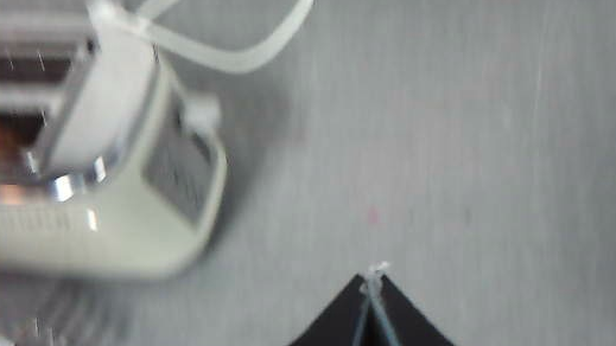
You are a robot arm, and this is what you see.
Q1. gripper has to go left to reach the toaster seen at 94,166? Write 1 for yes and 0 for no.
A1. 1

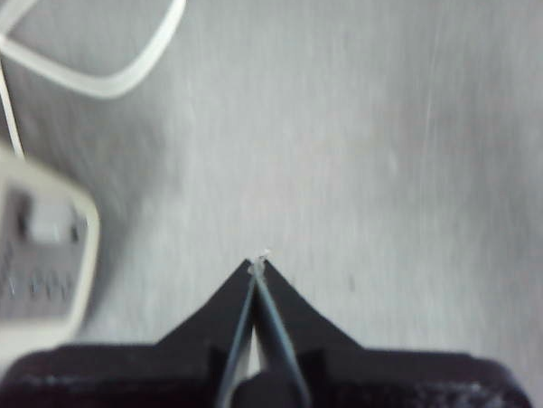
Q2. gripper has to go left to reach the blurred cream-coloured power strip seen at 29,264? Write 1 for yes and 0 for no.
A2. 1

